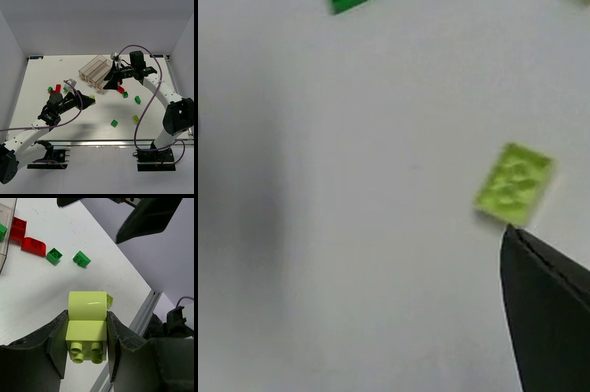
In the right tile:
Question: What is the length of the flat yellow-green lego @ [517, 179] at its widest or tallest, whichever is longer? Report lengths in millimeters.
Answer: 50

Question: How broad is the flat yellow-green lego @ [517, 179]? Report lengths in millimeters.
Answer: 35

